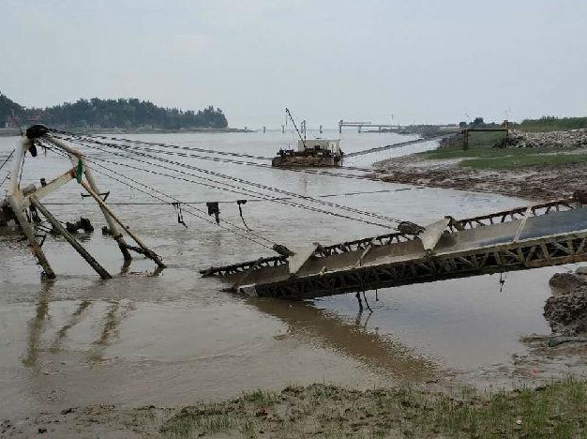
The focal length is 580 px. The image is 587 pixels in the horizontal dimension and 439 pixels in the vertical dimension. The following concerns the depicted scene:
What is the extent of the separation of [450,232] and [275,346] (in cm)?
509

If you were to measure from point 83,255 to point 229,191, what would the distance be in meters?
26.7

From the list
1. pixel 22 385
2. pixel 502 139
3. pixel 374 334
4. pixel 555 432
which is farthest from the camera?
pixel 502 139

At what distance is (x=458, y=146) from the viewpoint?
7133 centimetres

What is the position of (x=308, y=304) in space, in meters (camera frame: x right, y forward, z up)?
(0.40, 15.65, -2.31)

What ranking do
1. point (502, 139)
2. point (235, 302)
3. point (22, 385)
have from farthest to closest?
point (502, 139) > point (235, 302) > point (22, 385)

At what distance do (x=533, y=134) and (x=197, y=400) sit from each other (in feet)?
225

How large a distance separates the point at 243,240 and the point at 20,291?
10322 millimetres

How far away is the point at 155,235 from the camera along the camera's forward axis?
27.5 metres

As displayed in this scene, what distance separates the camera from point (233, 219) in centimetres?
3168

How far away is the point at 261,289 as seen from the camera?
1632cm

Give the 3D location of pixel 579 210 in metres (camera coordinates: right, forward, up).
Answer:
(6.47, 12.85, 0.20)

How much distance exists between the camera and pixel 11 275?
2023 cm

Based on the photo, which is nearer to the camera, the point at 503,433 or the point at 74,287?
the point at 503,433

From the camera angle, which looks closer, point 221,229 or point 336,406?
point 336,406

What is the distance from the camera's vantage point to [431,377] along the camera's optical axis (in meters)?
10.2

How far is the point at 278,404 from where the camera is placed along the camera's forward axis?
8.53m

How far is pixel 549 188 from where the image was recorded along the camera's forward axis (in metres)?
35.8

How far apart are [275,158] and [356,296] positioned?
147 feet

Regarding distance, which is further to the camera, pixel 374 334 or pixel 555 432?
pixel 374 334

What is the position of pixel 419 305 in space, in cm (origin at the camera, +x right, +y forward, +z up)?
(333, 1509, -227)

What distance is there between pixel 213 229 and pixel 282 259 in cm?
1309

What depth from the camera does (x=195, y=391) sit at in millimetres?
9982
